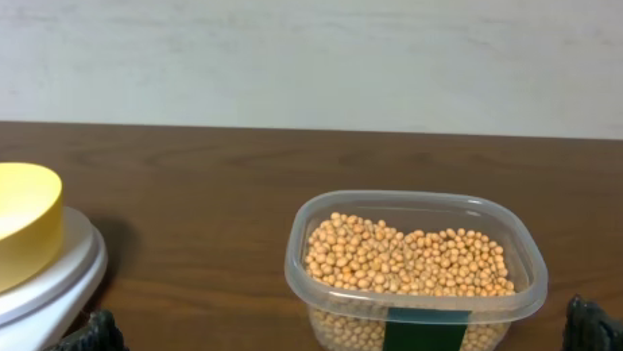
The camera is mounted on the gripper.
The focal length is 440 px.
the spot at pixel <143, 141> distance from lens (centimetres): 60.2
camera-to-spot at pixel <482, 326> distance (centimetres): 24.9
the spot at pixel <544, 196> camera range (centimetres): 47.3
